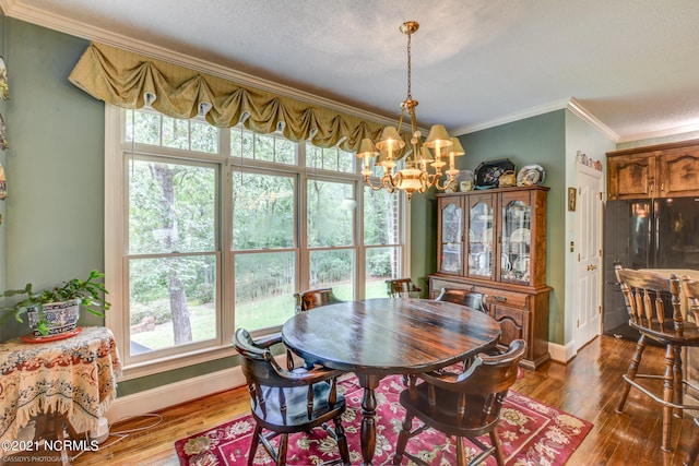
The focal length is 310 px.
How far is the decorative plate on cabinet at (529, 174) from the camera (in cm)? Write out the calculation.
Opposite edges: (516, 175), (545, 175)
True size: about 31.1 cm
Size in the image = 545 - 516 = 29 px
Distance = focal length * true size / size in the image = 310 * 31.1 / 29 = 332.4 cm
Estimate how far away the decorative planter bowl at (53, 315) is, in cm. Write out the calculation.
Opposite edges: (28, 323), (79, 314)
True size: about 30.7 cm
Size in the image = sqrt((79 - 28)^2 + (323 - 314)^2) = 52 px
Distance = focal length * true size / size in the image = 310 * 30.7 / 52 = 183.0 cm
